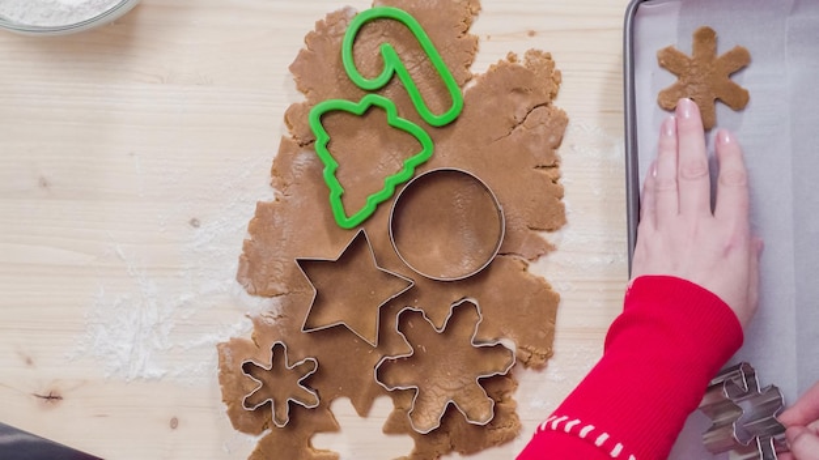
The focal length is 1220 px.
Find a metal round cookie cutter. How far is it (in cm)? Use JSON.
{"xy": [446, 225], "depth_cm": 96.0}
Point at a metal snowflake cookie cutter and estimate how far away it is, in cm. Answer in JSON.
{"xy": [445, 369], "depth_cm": 95.3}
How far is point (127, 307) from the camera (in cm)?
97.3
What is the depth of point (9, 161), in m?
0.987
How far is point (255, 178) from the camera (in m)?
0.980
